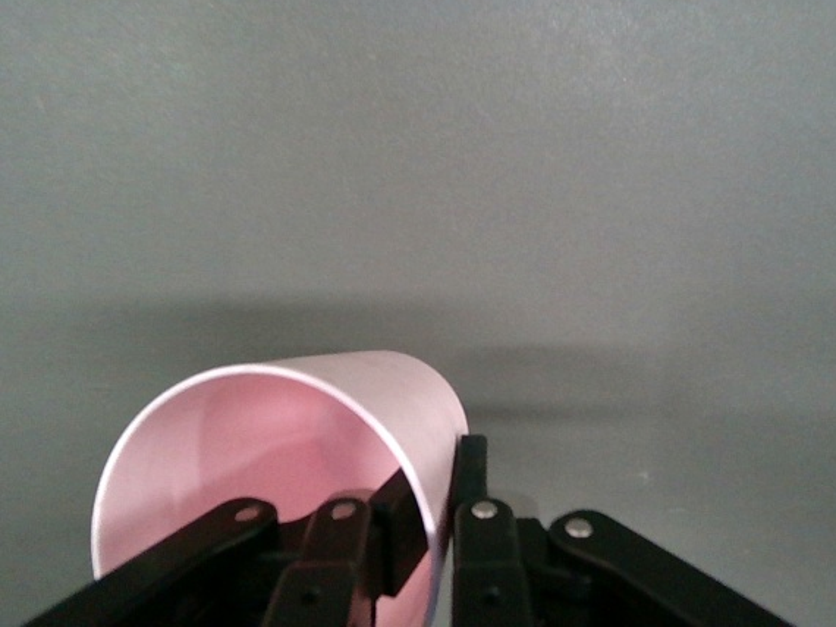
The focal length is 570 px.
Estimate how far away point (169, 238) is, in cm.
24.1
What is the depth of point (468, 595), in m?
0.086
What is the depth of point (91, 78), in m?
0.230
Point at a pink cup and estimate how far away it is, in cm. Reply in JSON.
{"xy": [295, 432], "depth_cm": 21.4}
